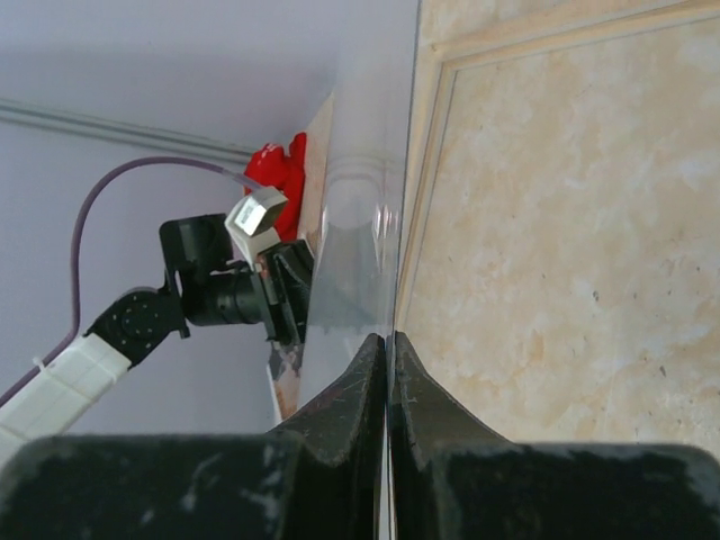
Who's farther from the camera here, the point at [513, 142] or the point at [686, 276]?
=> point at [513, 142]
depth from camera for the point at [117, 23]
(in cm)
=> 68.6
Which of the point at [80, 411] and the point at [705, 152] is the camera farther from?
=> point at [80, 411]
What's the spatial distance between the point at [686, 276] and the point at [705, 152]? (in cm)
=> 6.0
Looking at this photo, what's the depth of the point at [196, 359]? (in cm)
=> 90.9
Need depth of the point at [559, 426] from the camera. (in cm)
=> 28.4
